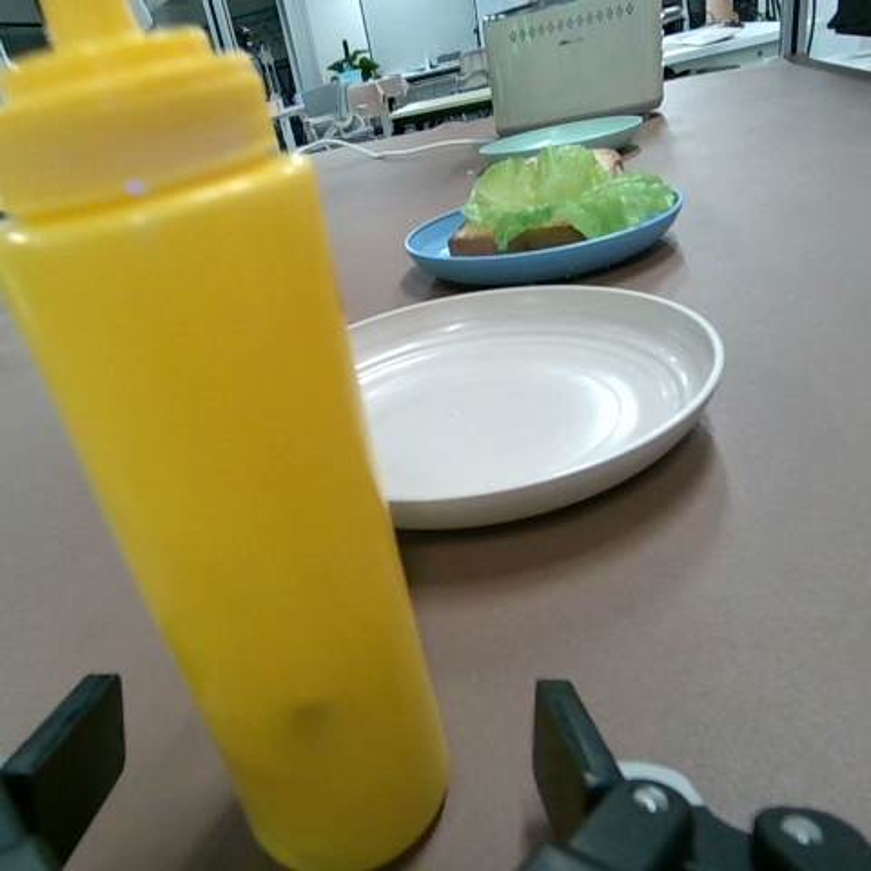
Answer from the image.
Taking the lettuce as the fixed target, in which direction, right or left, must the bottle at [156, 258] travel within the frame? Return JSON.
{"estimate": "right"}
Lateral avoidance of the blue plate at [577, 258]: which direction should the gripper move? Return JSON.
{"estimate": "left"}
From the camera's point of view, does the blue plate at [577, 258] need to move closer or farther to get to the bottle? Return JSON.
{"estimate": "closer"}
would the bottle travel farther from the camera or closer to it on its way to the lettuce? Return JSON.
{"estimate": "farther"}
